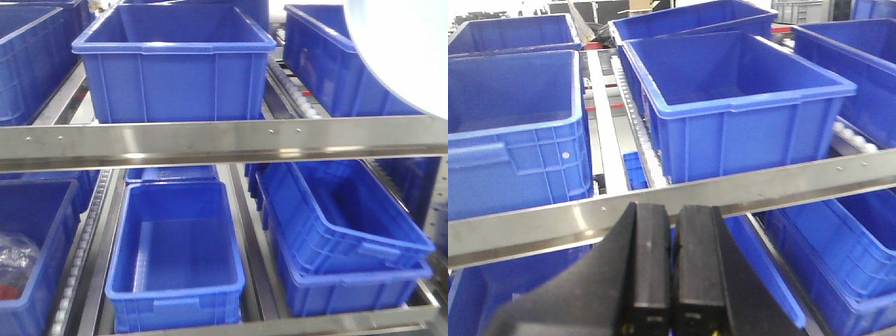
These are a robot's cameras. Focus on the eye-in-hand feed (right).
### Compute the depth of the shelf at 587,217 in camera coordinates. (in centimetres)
59.9 centimetres.

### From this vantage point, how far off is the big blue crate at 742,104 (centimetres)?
55.0 centimetres.

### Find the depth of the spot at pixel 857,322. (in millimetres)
877 millimetres.

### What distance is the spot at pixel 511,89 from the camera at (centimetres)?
83.6 centimetres.

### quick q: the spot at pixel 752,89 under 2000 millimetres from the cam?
Yes.

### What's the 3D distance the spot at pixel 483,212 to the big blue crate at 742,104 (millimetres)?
449 millimetres.

